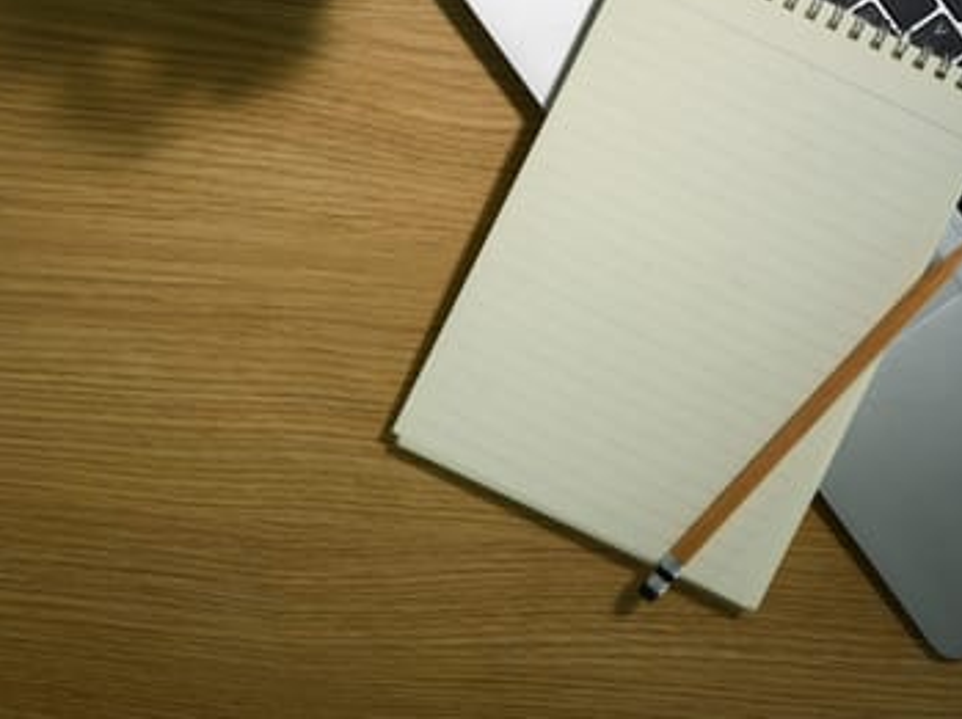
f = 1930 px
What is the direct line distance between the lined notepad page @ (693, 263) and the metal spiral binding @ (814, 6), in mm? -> about 104 millimeters
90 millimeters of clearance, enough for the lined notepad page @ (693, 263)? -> nope
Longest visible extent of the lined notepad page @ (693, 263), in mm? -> about 213 millimeters
